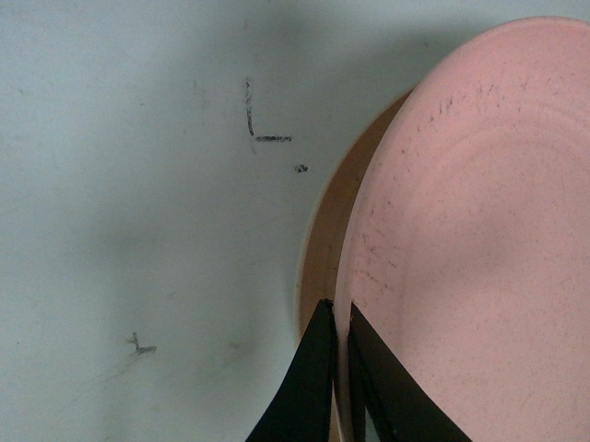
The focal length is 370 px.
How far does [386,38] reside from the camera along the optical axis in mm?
182

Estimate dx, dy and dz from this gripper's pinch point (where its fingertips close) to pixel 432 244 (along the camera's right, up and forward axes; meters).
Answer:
(0.040, 0.015, 0.028)

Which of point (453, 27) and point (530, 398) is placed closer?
point (530, 398)

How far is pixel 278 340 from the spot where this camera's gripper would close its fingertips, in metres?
0.07

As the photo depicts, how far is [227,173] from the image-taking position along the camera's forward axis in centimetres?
16.7

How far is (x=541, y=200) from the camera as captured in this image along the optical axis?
0.15 meters

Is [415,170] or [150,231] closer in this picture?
[415,170]

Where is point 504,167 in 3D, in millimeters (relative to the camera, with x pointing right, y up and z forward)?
(83, 23, 145)

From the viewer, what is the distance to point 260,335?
0.16 metres

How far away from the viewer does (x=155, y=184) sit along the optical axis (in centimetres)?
16.2

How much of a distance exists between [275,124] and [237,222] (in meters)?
0.05

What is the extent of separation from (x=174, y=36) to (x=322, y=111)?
7.7 centimetres

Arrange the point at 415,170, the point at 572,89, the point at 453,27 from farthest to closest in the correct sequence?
the point at 453,27, the point at 572,89, the point at 415,170

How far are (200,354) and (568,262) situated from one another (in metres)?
0.16

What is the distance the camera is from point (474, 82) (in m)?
0.13

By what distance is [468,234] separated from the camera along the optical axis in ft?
0.44

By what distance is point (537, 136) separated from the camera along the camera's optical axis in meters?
0.15

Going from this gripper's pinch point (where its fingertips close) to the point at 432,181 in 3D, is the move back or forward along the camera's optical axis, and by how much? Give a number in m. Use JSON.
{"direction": "forward", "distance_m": 0.028}

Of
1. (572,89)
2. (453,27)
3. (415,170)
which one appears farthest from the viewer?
(453,27)

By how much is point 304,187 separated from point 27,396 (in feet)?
0.47

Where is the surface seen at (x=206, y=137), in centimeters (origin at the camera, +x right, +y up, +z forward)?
(-4.0, 4.0, 16.7)

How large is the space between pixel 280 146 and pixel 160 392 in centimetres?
12.0

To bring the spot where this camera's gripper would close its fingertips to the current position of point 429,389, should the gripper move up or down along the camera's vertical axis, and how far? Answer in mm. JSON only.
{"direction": "down", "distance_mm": 35}

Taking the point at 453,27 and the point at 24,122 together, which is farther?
the point at 453,27

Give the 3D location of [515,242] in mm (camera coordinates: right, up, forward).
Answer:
(86, -6, 143)

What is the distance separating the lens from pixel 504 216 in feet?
0.47

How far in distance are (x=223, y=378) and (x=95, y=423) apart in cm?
5.4
